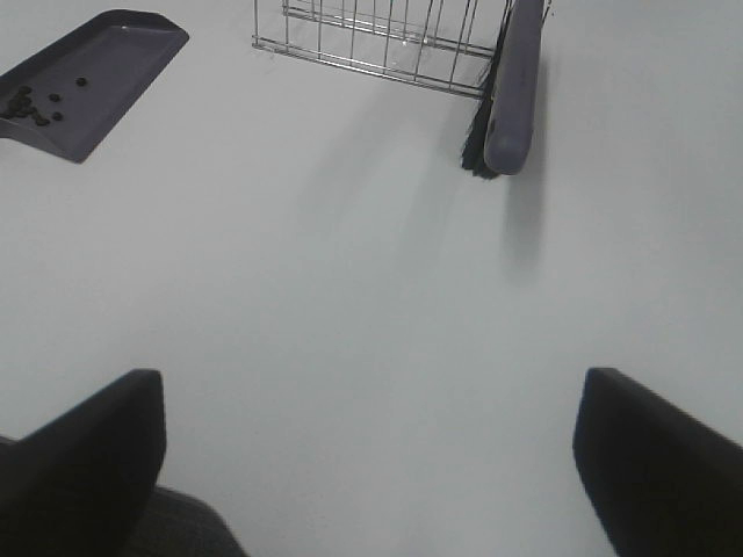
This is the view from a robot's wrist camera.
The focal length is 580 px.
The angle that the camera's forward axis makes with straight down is 38 deg.
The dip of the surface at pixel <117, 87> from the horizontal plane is 0 deg.
